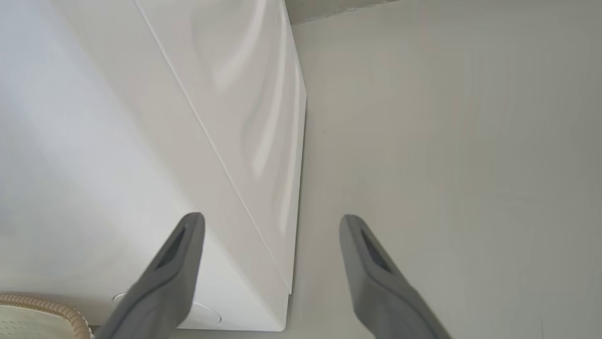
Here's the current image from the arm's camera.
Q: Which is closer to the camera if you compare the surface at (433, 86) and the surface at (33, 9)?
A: Comparing the surface at (433, 86) and the surface at (33, 9), the smaller distance from the camera belongs to the surface at (33, 9).
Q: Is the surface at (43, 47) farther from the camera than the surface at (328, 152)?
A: No
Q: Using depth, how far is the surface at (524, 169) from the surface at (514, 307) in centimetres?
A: The surface at (524, 169) and the surface at (514, 307) sit about 17.4 centimetres from each other.
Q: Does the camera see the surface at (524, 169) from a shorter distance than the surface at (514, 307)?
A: No
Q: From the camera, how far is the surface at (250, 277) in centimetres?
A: The surface at (250, 277) appears at a camera distance of 25.3 centimetres.
